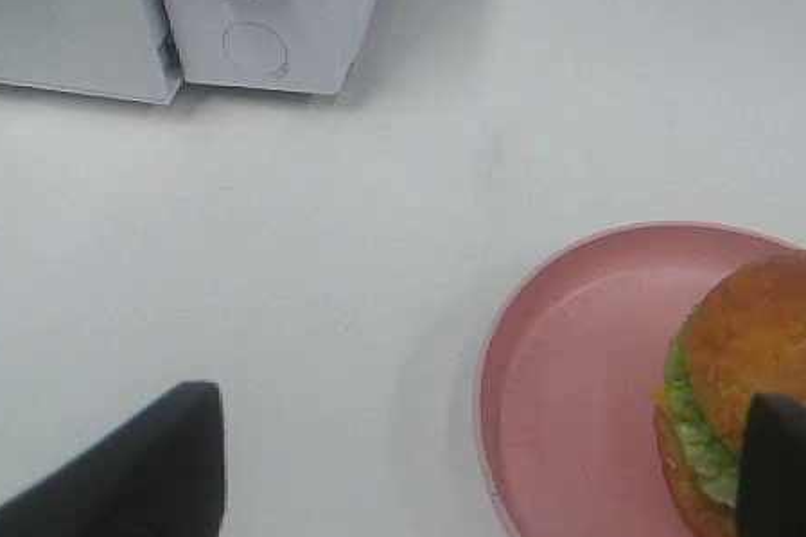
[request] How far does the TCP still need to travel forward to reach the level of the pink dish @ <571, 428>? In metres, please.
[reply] 0.232
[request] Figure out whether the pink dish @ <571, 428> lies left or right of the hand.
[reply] right
